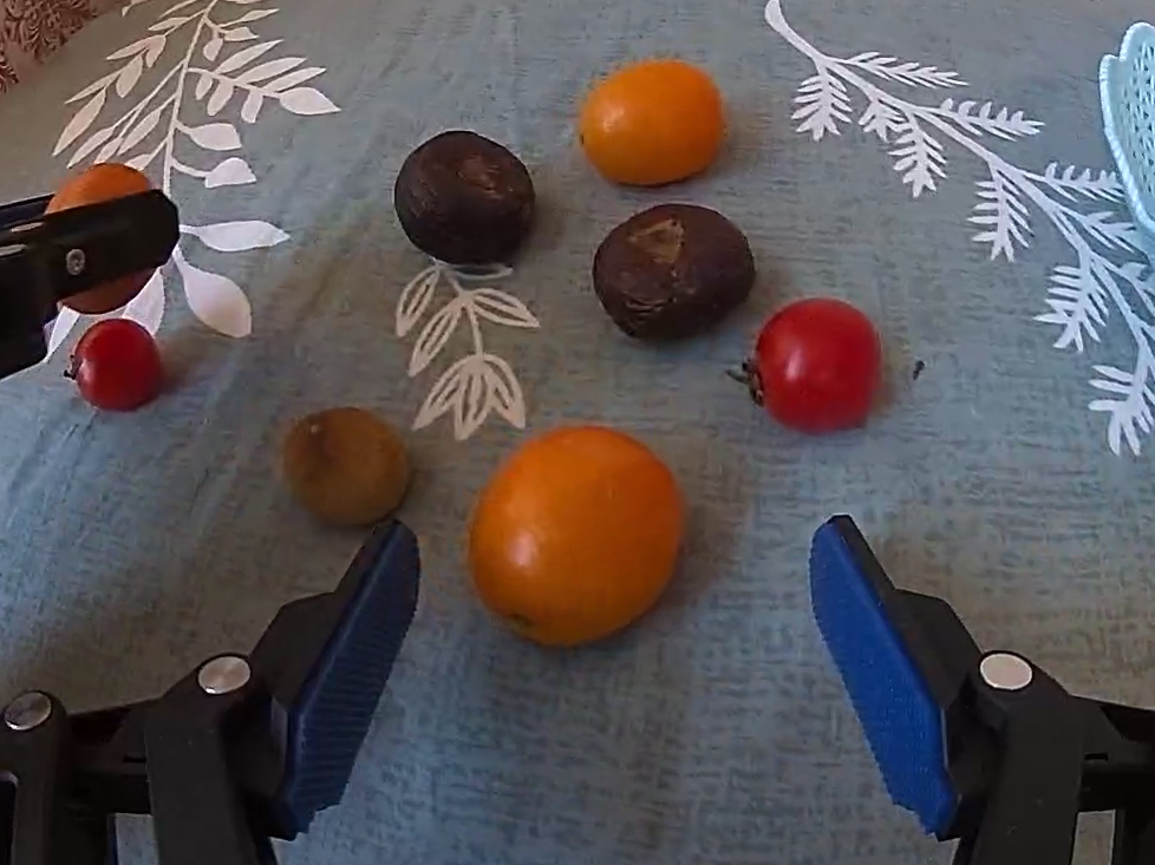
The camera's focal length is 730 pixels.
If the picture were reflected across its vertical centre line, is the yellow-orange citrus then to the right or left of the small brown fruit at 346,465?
left
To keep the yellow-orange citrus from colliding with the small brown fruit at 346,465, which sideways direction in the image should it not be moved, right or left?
left
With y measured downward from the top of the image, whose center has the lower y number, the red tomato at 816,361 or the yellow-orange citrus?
the red tomato
